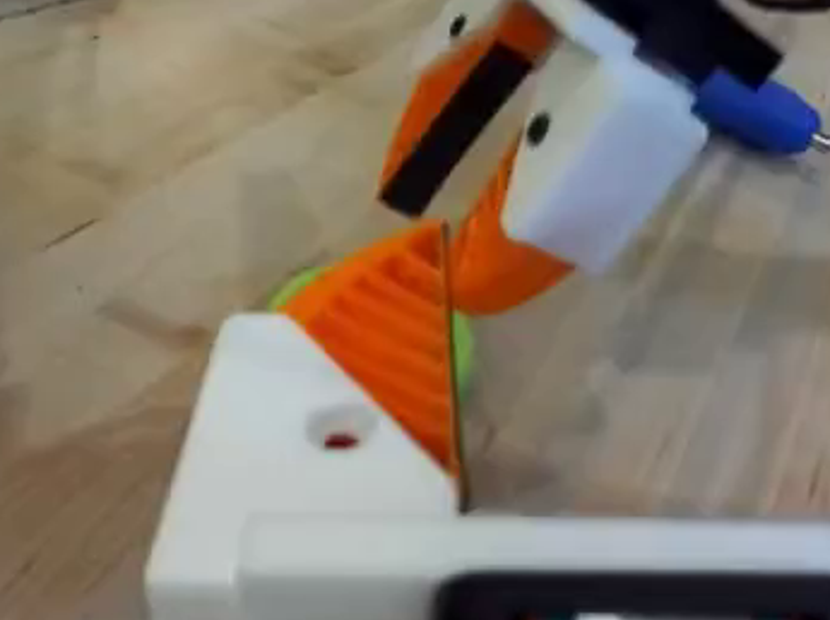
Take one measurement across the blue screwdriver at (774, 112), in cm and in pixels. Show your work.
Actual size ≈ 4.3 cm
Endpoints: (758, 147), (786, 88)
Apparent size = √((786 − 758)² + (147 − 88)²) = 65 px
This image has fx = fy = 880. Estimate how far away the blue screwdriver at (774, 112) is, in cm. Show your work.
Depth = focal length × actual size ÷ apparent size = 880 × 4.3 ÷ 65 = 58.2 cm
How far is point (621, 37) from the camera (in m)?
0.240
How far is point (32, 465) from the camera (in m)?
0.307
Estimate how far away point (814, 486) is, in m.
0.373
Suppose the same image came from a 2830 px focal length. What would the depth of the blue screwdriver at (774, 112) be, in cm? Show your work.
Depth = focal length × actual size ÷ apparent size = 2830 × 4.3 ÷ 65 = 187.2 cm
